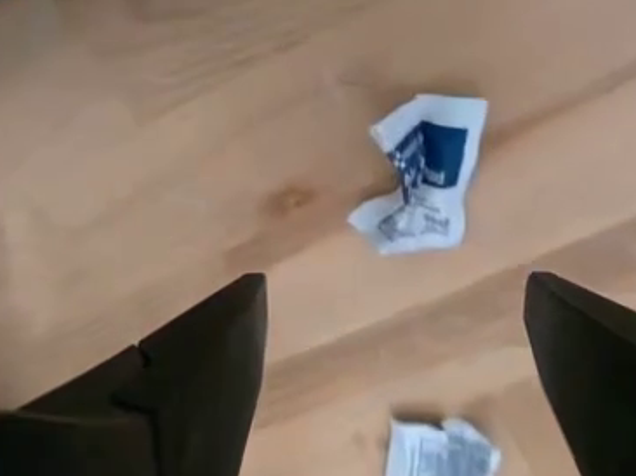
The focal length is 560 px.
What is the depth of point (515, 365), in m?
0.197
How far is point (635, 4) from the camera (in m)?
0.145
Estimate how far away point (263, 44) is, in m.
0.153
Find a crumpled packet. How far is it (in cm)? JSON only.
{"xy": [421, 195], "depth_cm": 16.5}
